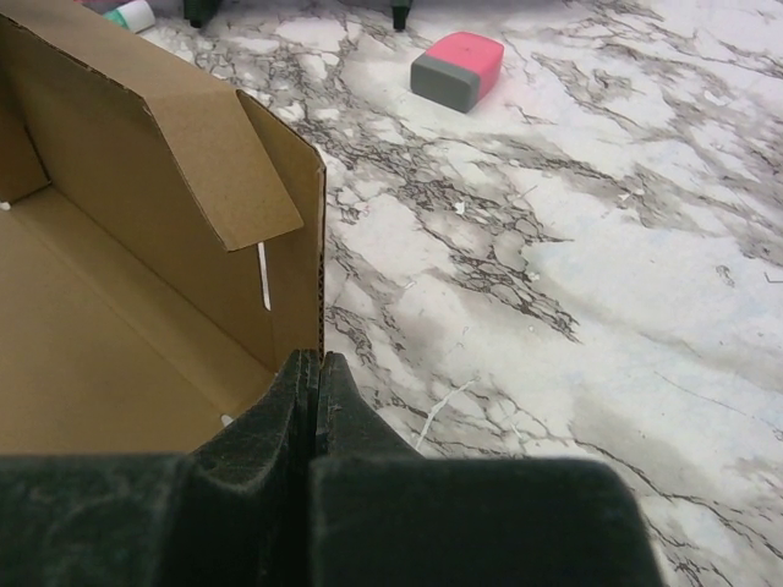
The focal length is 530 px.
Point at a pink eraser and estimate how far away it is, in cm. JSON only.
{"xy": [454, 73], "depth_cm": 31.3}
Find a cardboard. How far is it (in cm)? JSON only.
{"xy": [50, 327], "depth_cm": 25.0}
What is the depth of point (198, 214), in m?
0.194
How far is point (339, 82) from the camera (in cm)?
35.3
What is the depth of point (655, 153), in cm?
29.4
